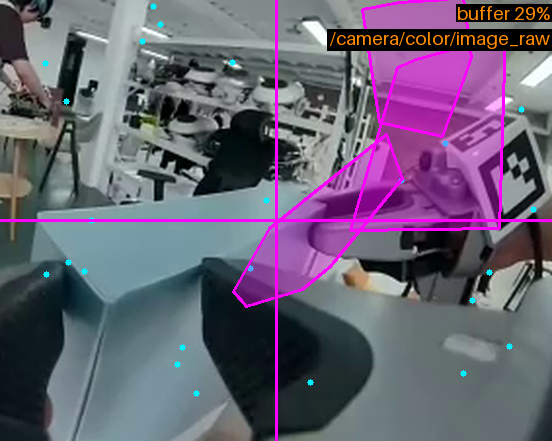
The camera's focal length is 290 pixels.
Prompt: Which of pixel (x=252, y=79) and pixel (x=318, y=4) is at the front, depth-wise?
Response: Pixel (x=252, y=79).

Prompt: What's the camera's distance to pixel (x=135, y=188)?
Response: Roughly 2.57 metres.

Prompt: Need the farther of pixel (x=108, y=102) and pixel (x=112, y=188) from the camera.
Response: Pixel (x=112, y=188).

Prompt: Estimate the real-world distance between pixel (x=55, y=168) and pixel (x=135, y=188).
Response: Roughly 1.05 metres.

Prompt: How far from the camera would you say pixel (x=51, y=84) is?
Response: Roughly 4.15 metres.

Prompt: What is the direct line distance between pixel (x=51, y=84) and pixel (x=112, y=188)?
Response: Roughly 3.70 metres.

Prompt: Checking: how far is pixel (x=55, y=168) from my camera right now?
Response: Roughly 2.55 metres.

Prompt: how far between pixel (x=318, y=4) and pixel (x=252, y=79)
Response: Roughly 2.18 metres.

